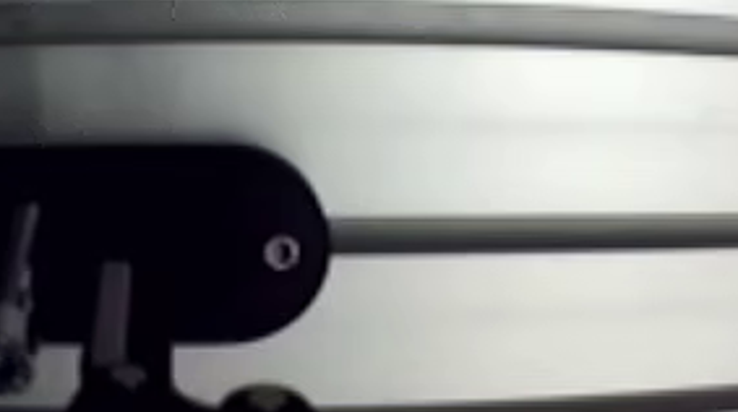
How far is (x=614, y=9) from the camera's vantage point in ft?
0.75

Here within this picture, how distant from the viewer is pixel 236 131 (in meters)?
0.22

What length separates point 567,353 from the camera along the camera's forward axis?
0.26m

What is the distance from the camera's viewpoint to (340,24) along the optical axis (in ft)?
0.73

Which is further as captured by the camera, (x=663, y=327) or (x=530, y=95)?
(x=663, y=327)

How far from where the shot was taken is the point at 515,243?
9.69 inches

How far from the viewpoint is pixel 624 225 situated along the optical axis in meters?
0.25

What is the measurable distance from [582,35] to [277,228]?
0.09m

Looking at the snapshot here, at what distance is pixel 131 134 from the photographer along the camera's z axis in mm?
218

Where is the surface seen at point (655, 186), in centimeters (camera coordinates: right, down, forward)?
(7.2, -0.5, 24.4)

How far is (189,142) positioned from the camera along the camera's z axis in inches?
8.69

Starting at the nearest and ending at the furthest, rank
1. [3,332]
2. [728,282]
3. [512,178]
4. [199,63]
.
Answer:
1. [3,332]
2. [199,63]
3. [512,178]
4. [728,282]

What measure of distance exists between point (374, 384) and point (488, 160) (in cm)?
6.2

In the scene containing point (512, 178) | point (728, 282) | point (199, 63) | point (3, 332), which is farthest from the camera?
point (728, 282)

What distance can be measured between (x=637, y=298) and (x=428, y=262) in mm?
59

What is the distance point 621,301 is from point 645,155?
1.51 inches

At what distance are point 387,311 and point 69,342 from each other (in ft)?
0.25

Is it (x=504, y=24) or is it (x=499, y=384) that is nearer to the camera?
(x=504, y=24)

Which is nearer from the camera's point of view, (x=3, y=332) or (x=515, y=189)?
(x=3, y=332)

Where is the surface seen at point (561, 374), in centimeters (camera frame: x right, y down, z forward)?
(5.1, 4.3, 25.6)

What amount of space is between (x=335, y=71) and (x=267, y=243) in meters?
0.04

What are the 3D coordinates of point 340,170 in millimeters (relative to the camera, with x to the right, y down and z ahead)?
(-7, -8, 229)

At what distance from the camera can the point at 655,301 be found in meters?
0.25
